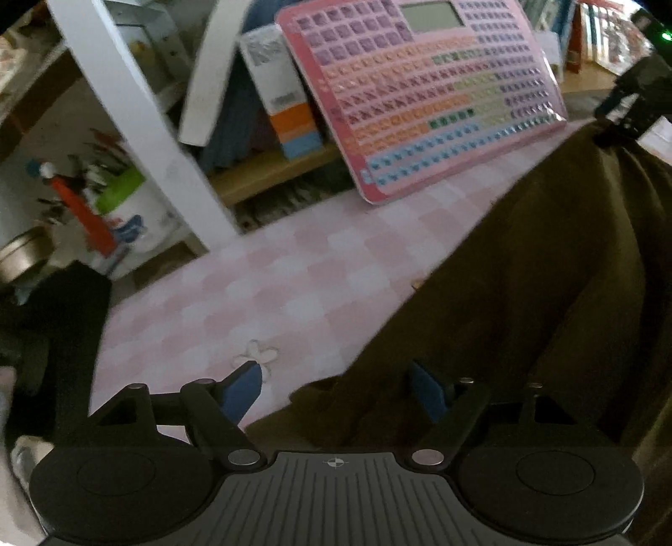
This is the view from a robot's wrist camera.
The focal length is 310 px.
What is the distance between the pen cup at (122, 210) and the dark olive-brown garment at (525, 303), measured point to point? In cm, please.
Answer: In the real scene, the pen cup at (122, 210) and the dark olive-brown garment at (525, 303) are separated by 40.8 cm, point to point.
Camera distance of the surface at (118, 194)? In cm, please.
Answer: The surface at (118, 194) lies at roughly 30.0 cm from the camera.
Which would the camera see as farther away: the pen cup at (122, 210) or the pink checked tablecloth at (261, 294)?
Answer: Comparing the pink checked tablecloth at (261, 294) and the pen cup at (122, 210), the more distant object is the pen cup.
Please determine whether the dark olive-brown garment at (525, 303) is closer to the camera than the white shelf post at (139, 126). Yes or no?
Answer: Yes
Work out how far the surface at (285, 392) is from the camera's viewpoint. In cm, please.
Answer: The surface at (285, 392) appears at a camera distance of 19.6 cm.
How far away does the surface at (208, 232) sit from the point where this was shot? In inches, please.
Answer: The camera sees the surface at (208, 232) at a depth of 12.1 in.
